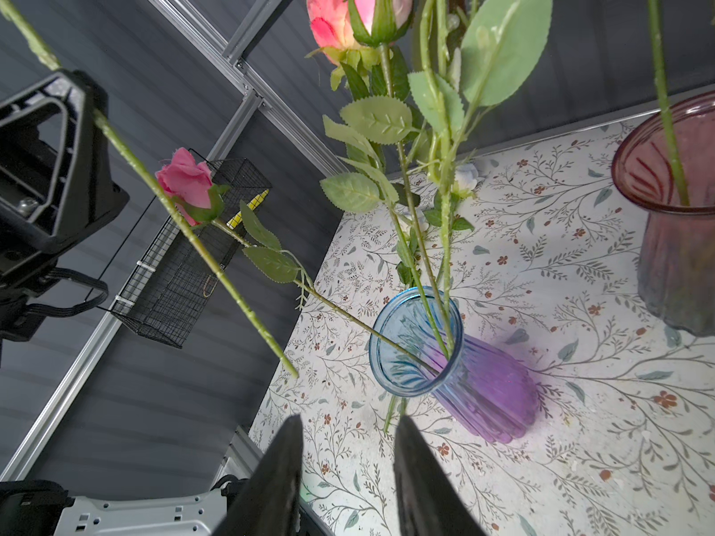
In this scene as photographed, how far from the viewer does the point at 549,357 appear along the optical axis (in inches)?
15.72

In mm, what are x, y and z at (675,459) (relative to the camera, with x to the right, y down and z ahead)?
(298, 168, 297)

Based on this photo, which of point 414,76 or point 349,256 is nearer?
point 414,76

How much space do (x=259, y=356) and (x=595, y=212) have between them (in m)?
0.777

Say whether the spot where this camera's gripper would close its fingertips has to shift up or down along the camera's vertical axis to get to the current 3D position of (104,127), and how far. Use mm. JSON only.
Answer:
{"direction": "up", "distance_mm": 118}

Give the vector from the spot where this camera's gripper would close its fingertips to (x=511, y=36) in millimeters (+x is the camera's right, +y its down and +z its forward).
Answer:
(75, -148, 42)

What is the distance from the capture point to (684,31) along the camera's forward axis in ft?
1.325

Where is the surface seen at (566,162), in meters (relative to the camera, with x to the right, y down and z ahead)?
(0.347, -0.165, 0.509)

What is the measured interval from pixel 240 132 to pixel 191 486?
82.2 centimetres

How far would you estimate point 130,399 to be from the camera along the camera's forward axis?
2.047ft

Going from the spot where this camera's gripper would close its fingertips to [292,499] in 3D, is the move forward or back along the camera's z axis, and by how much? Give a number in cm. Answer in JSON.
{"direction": "back", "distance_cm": 1.7}

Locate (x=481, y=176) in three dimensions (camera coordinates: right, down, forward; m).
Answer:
(0.245, -0.172, 0.606)

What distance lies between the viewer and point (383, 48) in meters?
0.189

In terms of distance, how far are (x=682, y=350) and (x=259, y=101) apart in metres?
0.887

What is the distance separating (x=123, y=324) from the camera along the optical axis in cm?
61.0

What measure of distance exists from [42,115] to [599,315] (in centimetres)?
53.5

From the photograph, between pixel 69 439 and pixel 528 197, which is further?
pixel 69 439

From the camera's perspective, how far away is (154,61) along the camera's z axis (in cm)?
63.3

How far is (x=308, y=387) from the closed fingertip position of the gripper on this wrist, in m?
0.621

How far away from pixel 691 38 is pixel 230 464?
1.096 metres

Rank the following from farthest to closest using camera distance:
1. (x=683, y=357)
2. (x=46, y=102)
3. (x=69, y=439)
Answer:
(x=69, y=439)
(x=683, y=357)
(x=46, y=102)

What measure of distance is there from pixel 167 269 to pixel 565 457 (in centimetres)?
74.5

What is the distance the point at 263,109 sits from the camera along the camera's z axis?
796 millimetres

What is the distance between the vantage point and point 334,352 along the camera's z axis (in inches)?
26.32

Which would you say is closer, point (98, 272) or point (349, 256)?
point (98, 272)

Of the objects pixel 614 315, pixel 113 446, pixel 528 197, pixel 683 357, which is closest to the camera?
pixel 683 357

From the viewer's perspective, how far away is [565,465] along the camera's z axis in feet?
1.128
